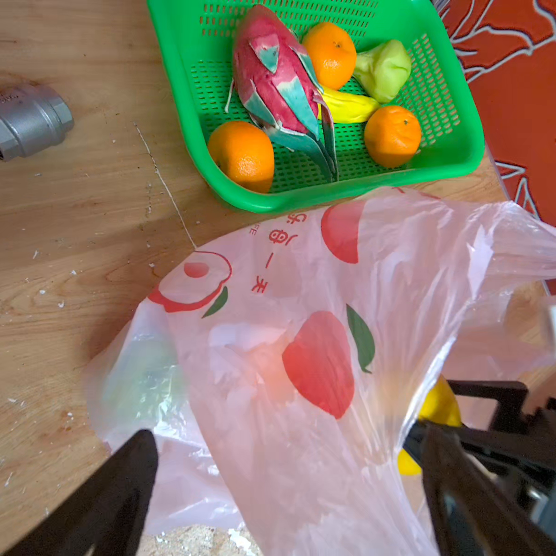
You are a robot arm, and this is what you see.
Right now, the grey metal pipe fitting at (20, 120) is 0.31m from the gripper tips.
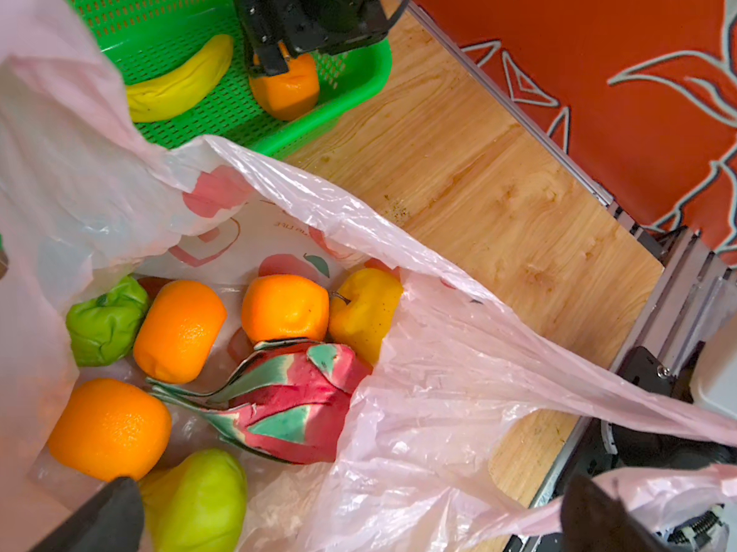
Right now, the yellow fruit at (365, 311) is 0.25m from the gripper tips.
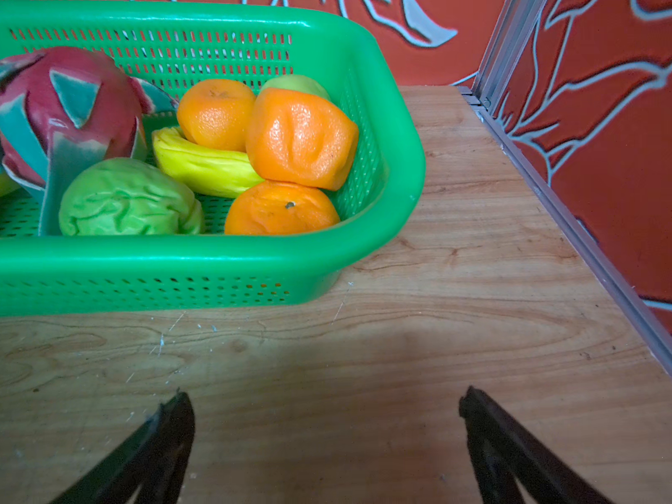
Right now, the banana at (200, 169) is 0.20m from the gripper tips.
